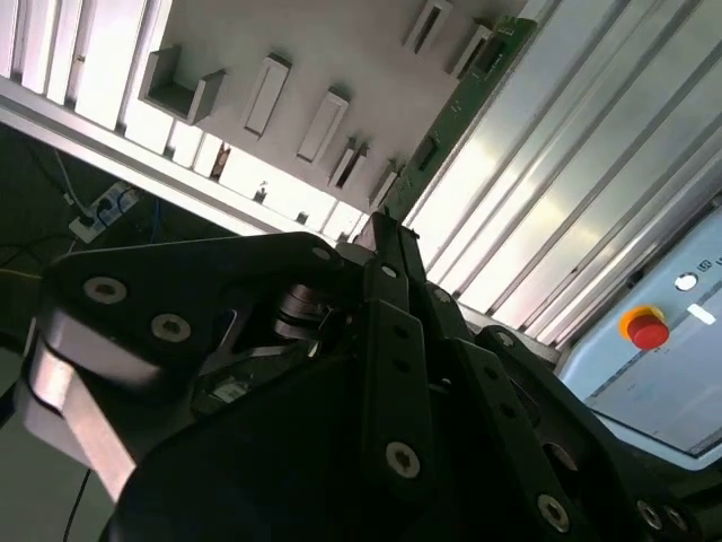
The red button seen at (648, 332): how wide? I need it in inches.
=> 1.1
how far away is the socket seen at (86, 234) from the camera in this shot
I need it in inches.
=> 52.2
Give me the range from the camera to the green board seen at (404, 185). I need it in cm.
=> 17.1
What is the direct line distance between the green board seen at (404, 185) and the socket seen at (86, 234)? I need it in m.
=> 1.426
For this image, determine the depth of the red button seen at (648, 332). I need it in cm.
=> 36.9
